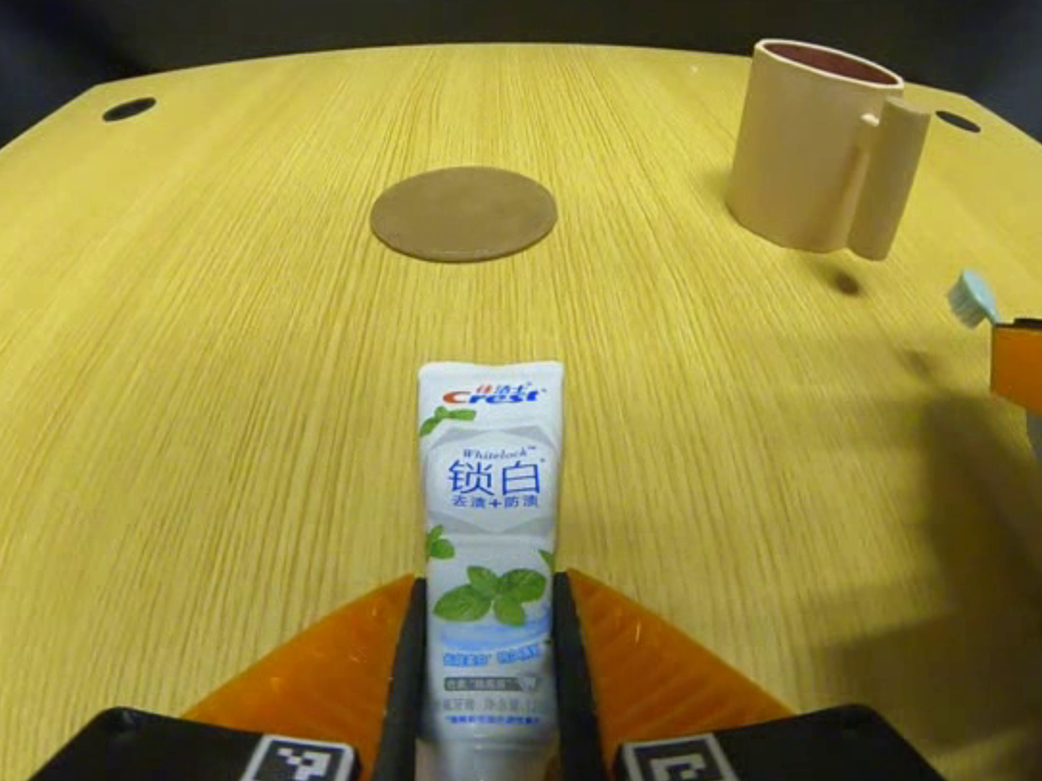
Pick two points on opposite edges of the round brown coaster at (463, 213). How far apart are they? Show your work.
True size: about 8.5 cm
Edges: (369, 215), (557, 215)
Apparent size = 557 - 369 = 188 px
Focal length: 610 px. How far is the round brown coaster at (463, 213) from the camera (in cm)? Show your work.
Depth = focal length * true size / apparent size = 610 * 8.5 / 188 = 27.6 cm
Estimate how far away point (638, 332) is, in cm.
21.1
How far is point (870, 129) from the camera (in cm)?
19.6
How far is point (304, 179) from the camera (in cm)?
29.7
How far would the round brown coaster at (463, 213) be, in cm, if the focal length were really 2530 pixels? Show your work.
Depth = focal length * true size / apparent size = 2530 * 8.5 / 188 = 114.4 cm
